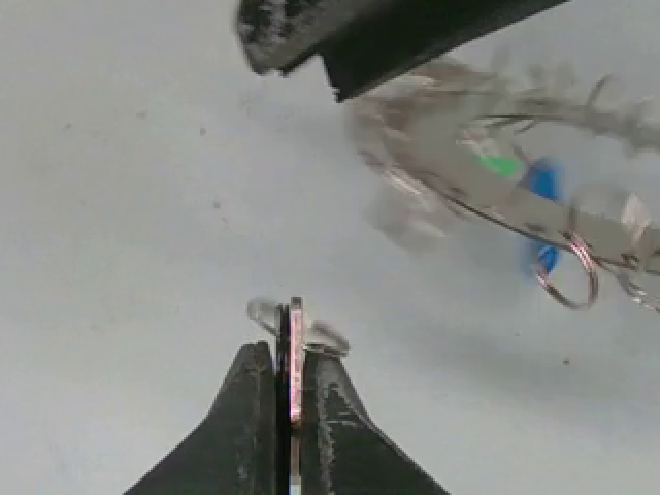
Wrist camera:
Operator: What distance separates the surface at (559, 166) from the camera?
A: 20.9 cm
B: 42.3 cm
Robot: B
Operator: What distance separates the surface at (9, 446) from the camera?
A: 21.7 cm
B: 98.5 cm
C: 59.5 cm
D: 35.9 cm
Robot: C
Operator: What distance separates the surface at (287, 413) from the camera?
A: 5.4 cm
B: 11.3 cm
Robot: B
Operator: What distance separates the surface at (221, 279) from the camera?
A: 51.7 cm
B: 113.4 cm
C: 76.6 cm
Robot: A
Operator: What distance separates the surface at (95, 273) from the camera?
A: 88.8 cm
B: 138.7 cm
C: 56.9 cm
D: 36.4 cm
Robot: C
